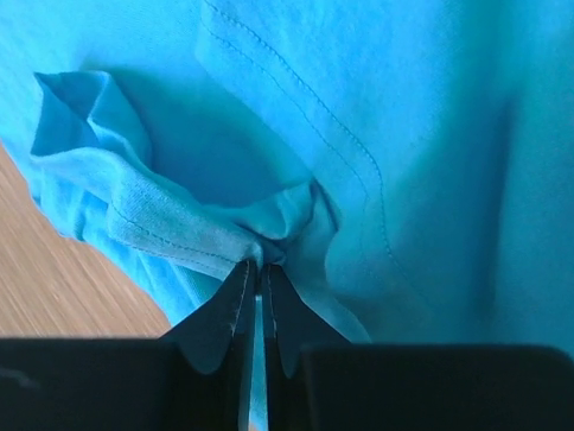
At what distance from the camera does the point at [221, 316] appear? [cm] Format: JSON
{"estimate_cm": 9.7}

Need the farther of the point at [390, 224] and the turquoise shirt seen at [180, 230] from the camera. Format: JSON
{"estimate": "turquoise shirt seen at [180, 230]"}

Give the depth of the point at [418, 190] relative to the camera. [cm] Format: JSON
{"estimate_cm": 10.4}

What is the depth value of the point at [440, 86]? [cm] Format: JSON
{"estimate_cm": 9.7}

